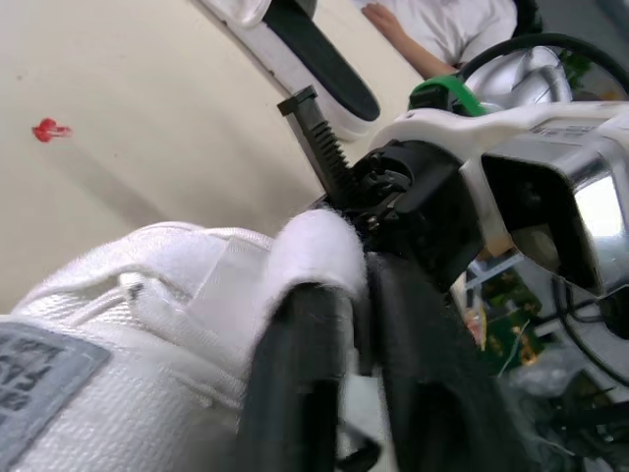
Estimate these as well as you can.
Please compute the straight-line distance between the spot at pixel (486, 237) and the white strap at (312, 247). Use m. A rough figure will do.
Estimated: 0.10 m.

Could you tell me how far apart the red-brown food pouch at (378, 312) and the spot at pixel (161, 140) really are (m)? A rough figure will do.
The camera can't see the red-brown food pouch from here.

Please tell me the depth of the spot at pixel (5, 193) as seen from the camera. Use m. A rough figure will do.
Maybe 0.13 m.

